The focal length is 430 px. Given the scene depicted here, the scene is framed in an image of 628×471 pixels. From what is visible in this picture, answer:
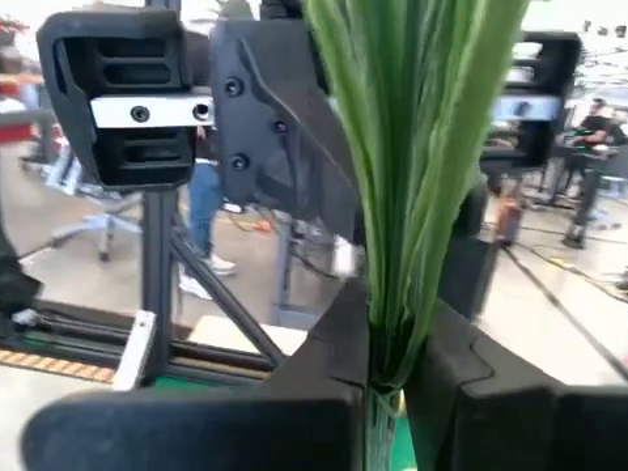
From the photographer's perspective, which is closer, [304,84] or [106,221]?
[304,84]

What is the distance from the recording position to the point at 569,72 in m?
0.152

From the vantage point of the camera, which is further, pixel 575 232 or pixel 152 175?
pixel 575 232

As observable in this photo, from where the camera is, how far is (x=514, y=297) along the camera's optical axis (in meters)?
3.094

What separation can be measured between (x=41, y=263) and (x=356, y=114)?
3.147m

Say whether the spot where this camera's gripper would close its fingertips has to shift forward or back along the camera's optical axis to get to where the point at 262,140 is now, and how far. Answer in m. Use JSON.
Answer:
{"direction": "forward", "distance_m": 0.028}

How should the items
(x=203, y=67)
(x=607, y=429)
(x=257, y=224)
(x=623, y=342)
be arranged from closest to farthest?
(x=607, y=429)
(x=203, y=67)
(x=623, y=342)
(x=257, y=224)

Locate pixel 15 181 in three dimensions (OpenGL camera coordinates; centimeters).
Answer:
(-272.2, 49.5, -395.6)

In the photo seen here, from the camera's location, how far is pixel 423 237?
0.263 feet

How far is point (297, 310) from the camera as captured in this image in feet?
7.651

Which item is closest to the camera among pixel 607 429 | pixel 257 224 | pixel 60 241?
pixel 607 429

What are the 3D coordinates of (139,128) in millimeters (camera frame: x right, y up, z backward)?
(-61, 38, -152)

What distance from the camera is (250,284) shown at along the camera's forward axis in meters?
2.710

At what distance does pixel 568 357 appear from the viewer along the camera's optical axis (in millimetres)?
2403

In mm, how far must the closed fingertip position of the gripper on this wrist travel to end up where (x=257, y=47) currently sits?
79

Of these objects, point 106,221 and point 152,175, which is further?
point 106,221

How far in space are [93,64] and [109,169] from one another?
0.115ft

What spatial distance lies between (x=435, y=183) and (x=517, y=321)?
304.2cm

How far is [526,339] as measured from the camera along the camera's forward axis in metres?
2.551

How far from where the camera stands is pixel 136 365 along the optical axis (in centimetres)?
58.8

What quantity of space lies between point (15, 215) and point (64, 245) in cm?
61.5

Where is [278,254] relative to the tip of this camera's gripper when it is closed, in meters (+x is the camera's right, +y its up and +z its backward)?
(-0.185, -0.073, -1.951)

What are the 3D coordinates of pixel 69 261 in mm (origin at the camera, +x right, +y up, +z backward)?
(-1574, -165, -2800)

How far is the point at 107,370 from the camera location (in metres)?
0.647

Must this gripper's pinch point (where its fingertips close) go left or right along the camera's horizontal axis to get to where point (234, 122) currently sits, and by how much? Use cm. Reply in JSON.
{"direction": "left", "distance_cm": 4.0}

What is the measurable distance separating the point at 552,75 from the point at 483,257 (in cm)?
253.6

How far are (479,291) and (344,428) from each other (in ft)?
9.233
